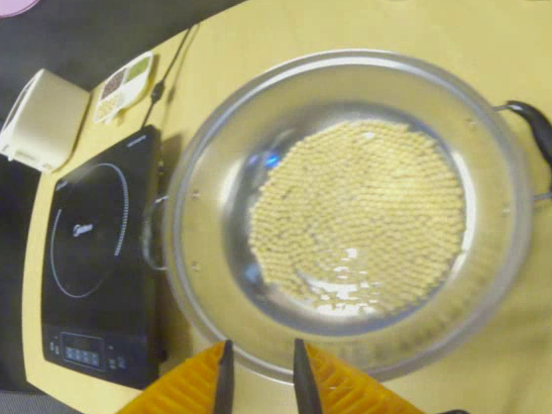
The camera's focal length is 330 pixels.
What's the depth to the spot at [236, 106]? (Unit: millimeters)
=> 283
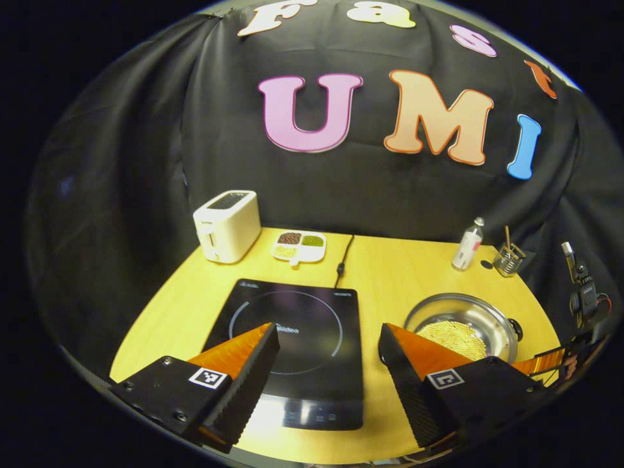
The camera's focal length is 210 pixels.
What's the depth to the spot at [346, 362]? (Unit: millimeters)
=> 264
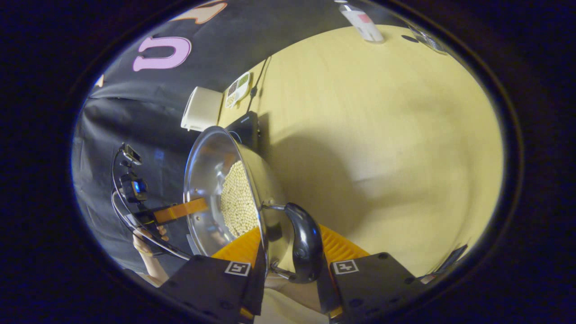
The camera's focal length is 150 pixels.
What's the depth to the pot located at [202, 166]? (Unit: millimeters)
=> 256
